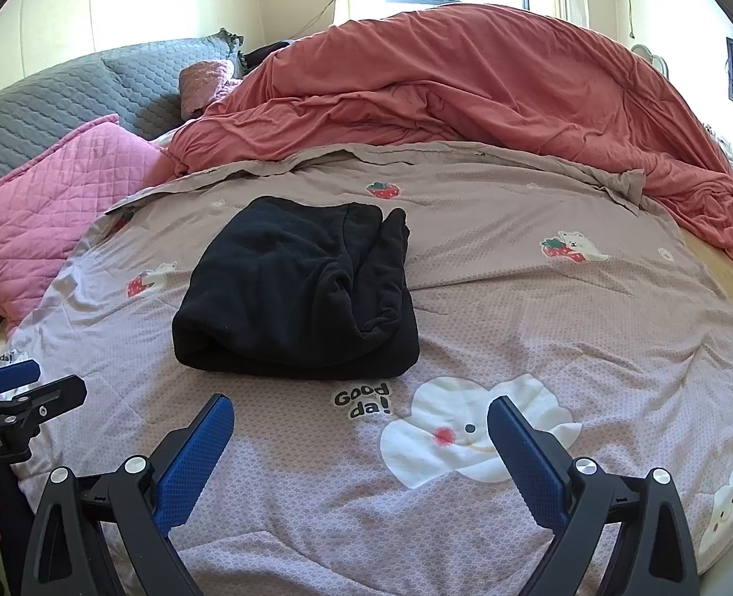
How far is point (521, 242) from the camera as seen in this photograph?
0.365 m

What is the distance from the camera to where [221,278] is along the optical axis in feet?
0.789

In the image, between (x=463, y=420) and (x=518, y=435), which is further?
(x=463, y=420)

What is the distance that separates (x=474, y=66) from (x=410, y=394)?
27.41 inches

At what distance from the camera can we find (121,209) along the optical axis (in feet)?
1.698

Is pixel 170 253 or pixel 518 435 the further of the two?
pixel 170 253

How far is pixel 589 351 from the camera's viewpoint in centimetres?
22.9

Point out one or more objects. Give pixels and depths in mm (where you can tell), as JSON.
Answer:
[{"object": "grey headboard", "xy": [56, 107]}, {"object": "salmon duvet", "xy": [466, 87], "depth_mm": 553}]

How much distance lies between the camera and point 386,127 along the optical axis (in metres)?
0.630

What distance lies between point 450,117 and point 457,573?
0.732 meters

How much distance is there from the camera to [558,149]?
0.507 metres

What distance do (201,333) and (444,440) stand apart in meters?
0.198

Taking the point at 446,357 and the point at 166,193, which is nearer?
the point at 446,357

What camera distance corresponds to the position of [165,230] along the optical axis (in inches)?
18.92

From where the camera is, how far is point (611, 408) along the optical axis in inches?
7.17

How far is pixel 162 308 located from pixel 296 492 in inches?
11.03

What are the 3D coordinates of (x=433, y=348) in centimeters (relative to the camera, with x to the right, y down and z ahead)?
(5.7, 4.2, 25.8)

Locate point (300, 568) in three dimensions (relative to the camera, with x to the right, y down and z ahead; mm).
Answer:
(-37, 154, 127)
